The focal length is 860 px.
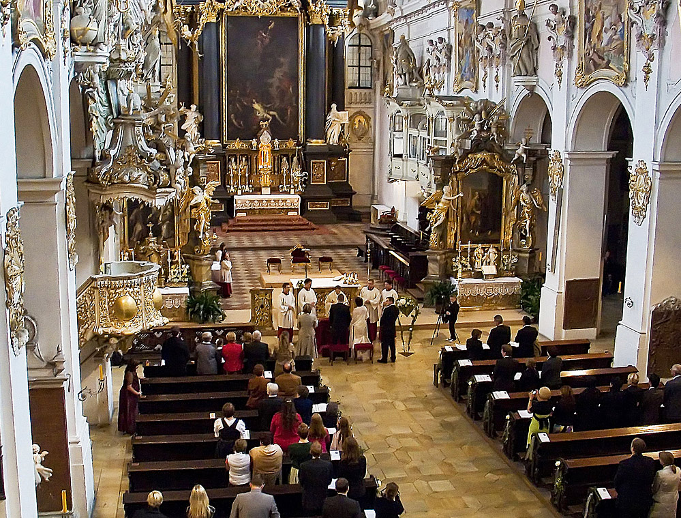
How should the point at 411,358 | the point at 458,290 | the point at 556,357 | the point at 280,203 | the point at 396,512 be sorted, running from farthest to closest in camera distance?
the point at 280,203 → the point at 458,290 → the point at 411,358 → the point at 556,357 → the point at 396,512

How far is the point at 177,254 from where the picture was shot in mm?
20469

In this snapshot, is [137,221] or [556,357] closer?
[556,357]

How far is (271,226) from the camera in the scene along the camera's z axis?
105 ft

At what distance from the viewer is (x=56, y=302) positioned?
400 inches

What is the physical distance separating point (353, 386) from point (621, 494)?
6.93 m

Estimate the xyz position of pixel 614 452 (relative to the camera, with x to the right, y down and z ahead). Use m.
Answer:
(3.66, 2.59, 11.52)

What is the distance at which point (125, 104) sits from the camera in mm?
14703

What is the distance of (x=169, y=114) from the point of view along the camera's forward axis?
1814 centimetres

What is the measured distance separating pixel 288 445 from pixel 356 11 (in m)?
26.3

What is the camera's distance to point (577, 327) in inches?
733

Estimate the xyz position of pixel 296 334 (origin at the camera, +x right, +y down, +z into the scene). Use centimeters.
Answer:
(-95, 160, 1844)

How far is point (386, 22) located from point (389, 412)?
70.3ft

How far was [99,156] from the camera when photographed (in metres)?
13.6

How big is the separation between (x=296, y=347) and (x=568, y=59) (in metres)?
8.12

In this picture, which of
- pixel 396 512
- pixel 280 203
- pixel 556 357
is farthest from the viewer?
pixel 280 203

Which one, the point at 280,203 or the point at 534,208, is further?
the point at 280,203

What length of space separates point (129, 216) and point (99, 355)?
6.82 meters

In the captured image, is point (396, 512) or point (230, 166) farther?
point (230, 166)

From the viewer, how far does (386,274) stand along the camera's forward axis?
23.6m

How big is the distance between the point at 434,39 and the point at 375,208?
6.91 metres

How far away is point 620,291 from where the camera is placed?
22.7 metres

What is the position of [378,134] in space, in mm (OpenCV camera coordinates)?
(1546, -5053, 34906)
